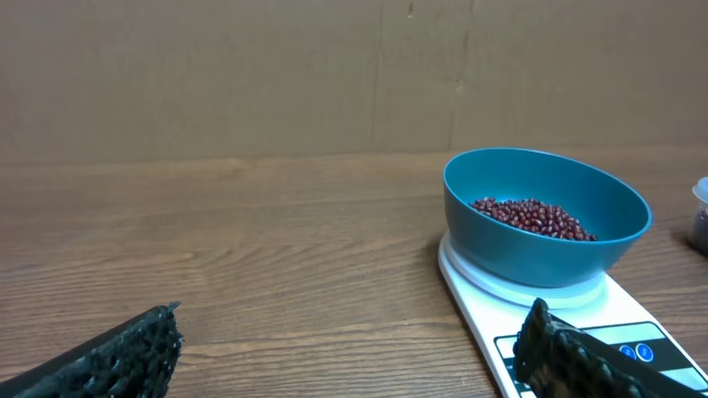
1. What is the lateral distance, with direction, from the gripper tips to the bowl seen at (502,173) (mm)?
Best guess: 161mm to the right.
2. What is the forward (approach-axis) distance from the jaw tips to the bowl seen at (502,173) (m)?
That'd be 0.295m.
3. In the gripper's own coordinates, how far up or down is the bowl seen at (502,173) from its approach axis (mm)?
It's 74mm down.
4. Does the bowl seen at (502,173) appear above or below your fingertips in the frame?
In the frame, the bowl seen at (502,173) is above the fingertips.
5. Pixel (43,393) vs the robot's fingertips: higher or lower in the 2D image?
In the 2D image, pixel (43,393) appears lower than the robot's fingertips.
